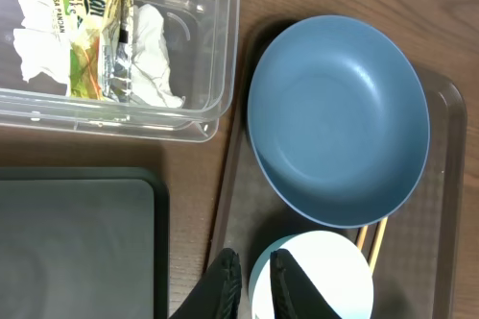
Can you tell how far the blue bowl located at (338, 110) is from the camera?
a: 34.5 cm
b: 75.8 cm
a
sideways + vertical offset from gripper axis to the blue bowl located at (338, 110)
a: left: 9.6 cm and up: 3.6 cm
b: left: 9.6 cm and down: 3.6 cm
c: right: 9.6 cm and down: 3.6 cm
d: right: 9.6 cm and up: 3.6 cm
c
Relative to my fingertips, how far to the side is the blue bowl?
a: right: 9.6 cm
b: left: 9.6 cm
a
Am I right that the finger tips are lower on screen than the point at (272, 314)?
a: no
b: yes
a
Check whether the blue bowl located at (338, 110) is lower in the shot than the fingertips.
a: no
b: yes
a
